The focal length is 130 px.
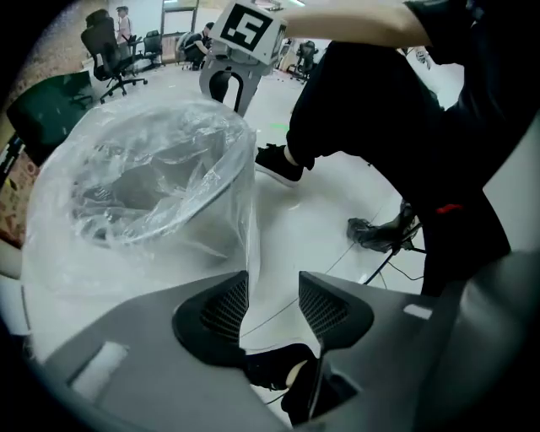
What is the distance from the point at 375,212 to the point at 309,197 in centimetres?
51.0

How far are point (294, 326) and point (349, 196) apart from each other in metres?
0.667

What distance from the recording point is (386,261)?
1.246 ft

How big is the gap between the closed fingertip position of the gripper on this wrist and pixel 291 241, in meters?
0.333

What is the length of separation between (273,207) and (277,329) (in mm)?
401

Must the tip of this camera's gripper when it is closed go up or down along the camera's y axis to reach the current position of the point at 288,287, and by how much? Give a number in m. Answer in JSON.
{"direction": "down", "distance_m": 0.181}

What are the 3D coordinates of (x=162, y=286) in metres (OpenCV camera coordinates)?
(-0.306, 0.209, 0.259)

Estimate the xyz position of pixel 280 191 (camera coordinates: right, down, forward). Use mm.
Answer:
(35, -85, 520)

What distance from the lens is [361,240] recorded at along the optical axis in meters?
0.406

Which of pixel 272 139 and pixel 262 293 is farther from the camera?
pixel 272 139

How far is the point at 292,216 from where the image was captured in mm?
481

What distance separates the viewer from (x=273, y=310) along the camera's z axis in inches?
12.54

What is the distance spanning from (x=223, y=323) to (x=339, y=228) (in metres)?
0.568

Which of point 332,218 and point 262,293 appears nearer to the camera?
point 262,293

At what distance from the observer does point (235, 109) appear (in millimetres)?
188

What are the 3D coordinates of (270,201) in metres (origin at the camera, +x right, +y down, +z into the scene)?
(-0.006, -0.040, 0.483)

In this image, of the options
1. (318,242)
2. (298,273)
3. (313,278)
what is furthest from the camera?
(318,242)

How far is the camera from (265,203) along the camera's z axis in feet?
1.548

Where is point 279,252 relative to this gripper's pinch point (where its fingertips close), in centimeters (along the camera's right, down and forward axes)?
(1.7, 8.0, 29.4)

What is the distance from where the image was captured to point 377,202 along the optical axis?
73.0 centimetres

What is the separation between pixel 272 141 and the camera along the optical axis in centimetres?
66.3

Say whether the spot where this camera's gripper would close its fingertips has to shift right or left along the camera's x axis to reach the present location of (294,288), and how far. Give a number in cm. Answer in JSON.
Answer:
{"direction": "right", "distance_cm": 6.1}

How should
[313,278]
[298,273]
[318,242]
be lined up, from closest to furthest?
[313,278]
[298,273]
[318,242]

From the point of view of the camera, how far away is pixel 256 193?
0.482 m

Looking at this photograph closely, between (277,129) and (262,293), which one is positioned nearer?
(262,293)

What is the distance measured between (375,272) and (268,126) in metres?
0.960

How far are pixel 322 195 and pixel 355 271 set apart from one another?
1.215 ft
